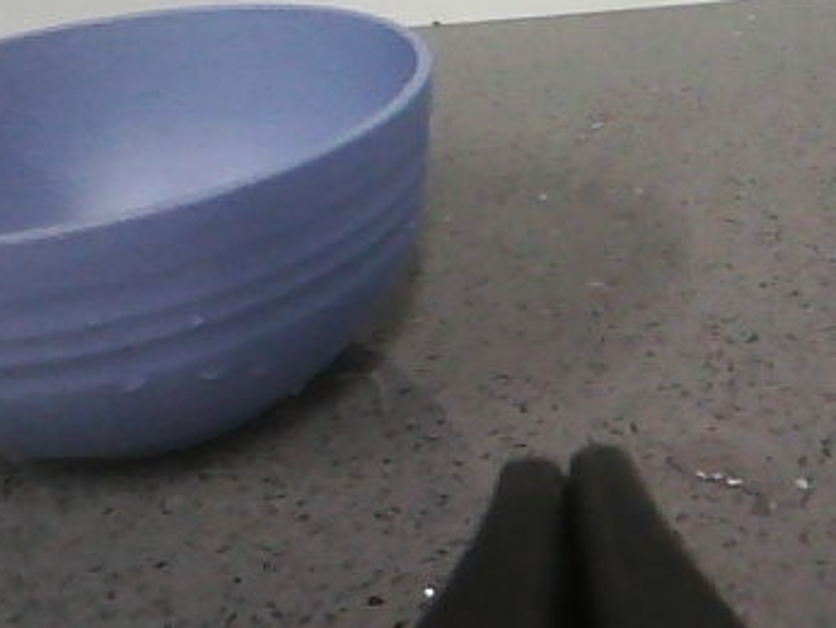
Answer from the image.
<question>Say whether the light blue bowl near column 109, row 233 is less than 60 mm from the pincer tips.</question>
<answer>No</answer>
